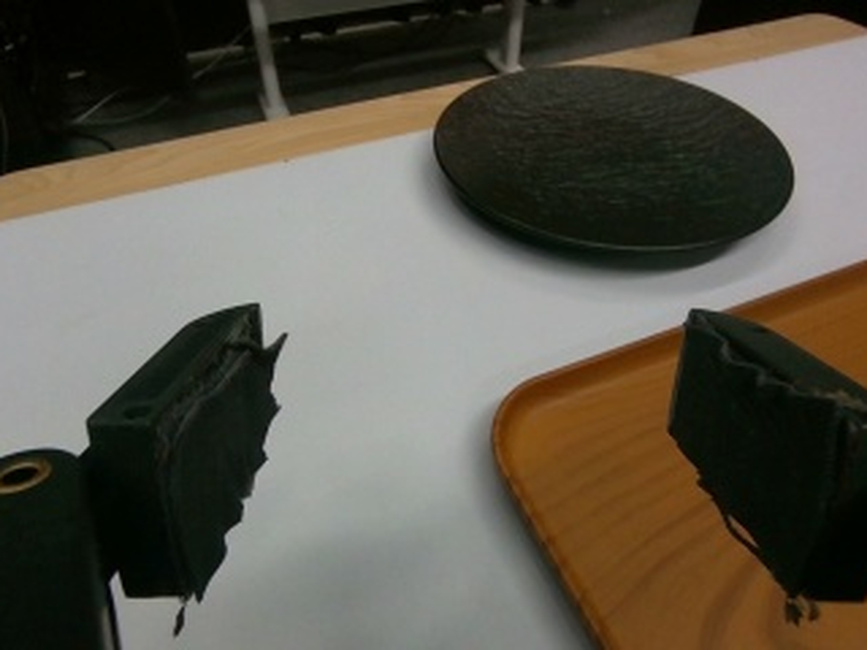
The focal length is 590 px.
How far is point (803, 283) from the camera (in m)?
0.28
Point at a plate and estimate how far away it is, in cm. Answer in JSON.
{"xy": [613, 155], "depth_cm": 37.0}
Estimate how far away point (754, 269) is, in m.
0.31
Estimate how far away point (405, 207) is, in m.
0.35
